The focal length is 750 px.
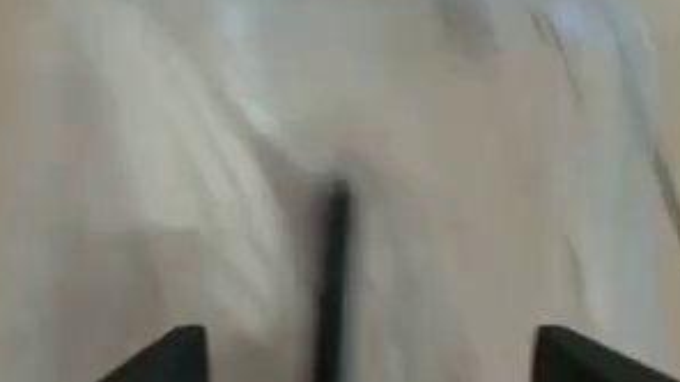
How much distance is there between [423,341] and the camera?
0.215m

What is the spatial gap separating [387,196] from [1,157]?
0.106 m

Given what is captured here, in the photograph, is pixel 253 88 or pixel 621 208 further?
pixel 621 208

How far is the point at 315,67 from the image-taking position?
0.710ft

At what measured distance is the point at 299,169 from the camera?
0.212 metres

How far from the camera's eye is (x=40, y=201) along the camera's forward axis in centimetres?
19.2

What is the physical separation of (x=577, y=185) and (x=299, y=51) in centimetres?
9.6

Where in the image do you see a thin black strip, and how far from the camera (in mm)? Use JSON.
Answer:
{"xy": [318, 362], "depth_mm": 206}

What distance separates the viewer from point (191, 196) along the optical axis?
0.664 ft

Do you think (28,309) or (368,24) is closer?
(28,309)

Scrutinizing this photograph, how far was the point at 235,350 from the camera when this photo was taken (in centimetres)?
20.1

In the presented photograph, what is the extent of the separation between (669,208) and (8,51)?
20.4 centimetres

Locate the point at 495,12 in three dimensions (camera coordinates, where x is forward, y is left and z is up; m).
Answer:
(0.234, -0.047, 0.054)

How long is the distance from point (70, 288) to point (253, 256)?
1.96 inches

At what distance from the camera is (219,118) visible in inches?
8.16

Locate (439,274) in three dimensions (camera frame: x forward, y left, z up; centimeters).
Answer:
(21.9, -2.9, -2.5)

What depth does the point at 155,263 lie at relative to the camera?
0.649 feet

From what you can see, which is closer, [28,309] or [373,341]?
[28,309]
